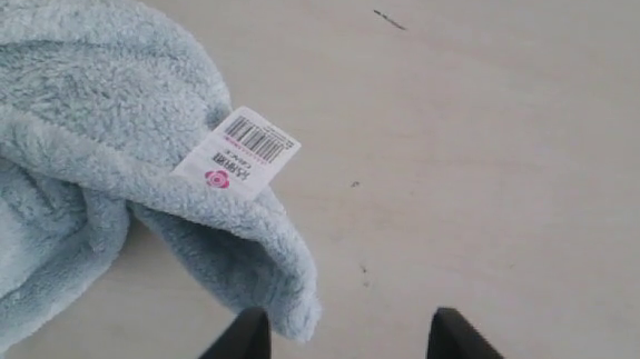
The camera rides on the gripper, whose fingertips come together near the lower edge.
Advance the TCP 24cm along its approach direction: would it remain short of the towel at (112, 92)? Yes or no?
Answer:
No
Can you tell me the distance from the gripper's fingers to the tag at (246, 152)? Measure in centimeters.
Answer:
11.0cm from the fingertips.
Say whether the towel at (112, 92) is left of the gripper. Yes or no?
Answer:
Yes
